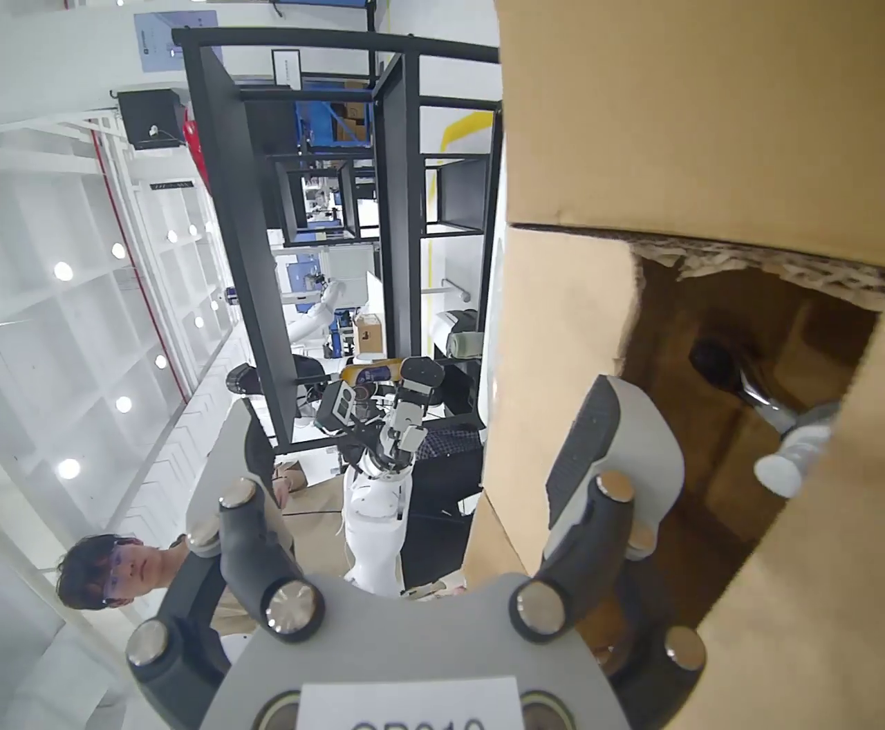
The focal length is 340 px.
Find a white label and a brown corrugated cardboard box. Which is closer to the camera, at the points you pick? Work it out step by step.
White label: pixel (459, 703), depth ≈ 4.6 cm
Brown corrugated cardboard box: pixel (736, 122), depth ≈ 8.0 cm
Depths: 4.6 < 8.0
Closer to the camera: white label
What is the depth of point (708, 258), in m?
0.10
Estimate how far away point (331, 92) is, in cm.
65.9
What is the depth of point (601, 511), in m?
0.07
